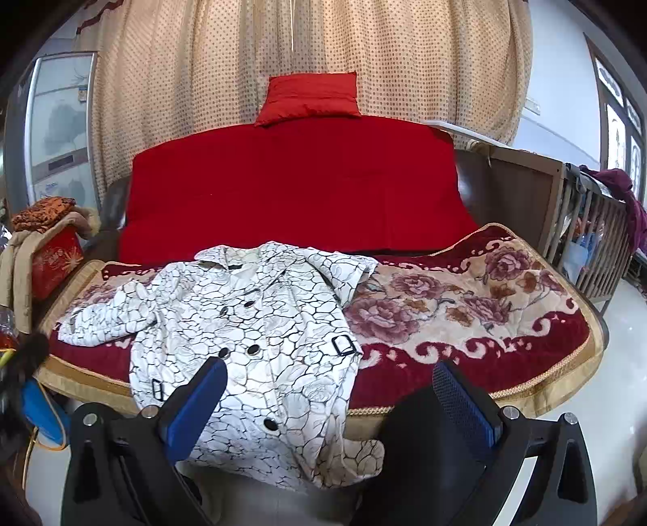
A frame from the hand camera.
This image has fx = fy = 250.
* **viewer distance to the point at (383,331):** 18 inches
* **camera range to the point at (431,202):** 31 inches
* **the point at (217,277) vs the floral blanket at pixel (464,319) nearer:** the floral blanket at pixel (464,319)
